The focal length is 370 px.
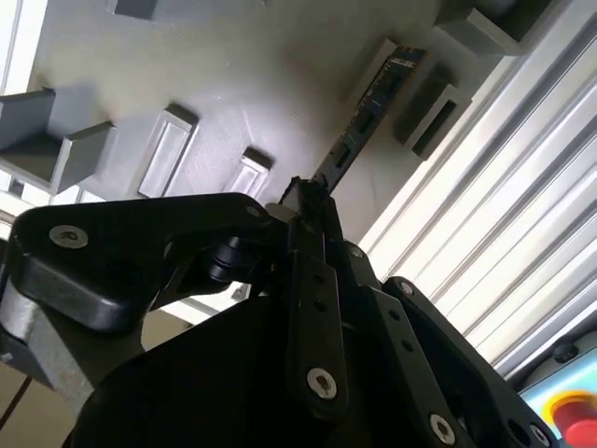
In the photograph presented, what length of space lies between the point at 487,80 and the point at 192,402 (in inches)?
8.21

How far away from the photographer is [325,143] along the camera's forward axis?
0.205m

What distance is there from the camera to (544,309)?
26.0 cm

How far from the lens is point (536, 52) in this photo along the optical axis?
0.618 ft

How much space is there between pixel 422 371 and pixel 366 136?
9.3cm

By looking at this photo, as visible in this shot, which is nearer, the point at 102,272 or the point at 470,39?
the point at 102,272

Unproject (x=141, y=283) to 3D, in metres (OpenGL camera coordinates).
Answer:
(-0.030, -0.012, -0.071)

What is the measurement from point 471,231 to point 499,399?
0.171 m

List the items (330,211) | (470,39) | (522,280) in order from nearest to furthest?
(330,211) → (470,39) → (522,280)

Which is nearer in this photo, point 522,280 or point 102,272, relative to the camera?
point 102,272

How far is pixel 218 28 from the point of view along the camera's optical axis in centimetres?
18.2

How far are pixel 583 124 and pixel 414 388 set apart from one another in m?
0.211

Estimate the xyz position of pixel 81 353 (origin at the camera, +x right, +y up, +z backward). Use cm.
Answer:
(-3.7, -2.2, -6.2)

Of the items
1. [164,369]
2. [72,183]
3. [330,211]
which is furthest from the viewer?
[72,183]

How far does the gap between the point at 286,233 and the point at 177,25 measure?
0.132 metres

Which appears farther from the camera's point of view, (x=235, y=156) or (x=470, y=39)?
(x=235, y=156)

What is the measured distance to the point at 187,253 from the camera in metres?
0.093

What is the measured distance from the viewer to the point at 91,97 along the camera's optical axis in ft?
0.650

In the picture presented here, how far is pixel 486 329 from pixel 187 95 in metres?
0.257

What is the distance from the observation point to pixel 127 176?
0.217m

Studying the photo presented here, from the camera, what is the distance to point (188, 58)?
0.188 metres

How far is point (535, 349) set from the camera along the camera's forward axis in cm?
27.7

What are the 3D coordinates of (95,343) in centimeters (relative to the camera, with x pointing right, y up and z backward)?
(-3.6, -2.1, -6.5)
